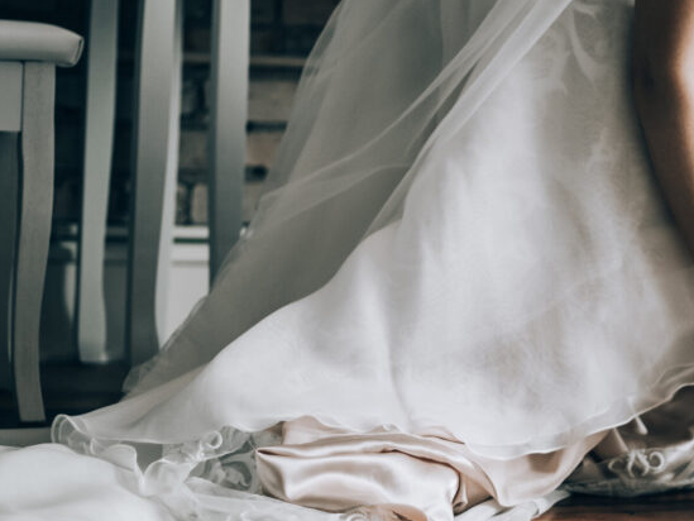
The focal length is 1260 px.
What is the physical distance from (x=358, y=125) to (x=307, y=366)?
34cm

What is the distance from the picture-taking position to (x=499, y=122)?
1.10 meters

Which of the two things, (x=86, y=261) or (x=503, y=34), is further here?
(x=86, y=261)

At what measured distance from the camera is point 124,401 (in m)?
1.13

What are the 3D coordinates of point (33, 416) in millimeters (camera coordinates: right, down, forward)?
(-347, 174, 1410)

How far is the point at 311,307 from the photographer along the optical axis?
1060 mm

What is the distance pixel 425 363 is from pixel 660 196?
10.1 inches

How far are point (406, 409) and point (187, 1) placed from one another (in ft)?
4.13

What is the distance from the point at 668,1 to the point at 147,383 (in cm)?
60

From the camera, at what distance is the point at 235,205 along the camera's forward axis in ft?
5.23

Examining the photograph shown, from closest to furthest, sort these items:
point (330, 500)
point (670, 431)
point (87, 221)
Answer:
point (330, 500) → point (670, 431) → point (87, 221)

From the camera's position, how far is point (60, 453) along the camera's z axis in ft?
3.22

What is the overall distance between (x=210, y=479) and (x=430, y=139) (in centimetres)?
34

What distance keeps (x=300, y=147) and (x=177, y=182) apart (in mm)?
817

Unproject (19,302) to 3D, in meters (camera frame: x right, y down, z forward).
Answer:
(-0.36, 0.05, 1.42)

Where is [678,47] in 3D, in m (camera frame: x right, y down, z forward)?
(0.28, -0.18, 1.04)

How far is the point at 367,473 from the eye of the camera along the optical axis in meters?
0.96

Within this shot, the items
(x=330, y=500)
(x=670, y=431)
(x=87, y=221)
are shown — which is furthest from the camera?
(x=87, y=221)

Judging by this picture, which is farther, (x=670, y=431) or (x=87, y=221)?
(x=87, y=221)

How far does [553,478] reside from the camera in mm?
1071

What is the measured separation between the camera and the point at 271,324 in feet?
3.41

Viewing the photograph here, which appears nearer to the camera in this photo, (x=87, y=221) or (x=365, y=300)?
(x=365, y=300)

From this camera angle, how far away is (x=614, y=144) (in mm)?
1094
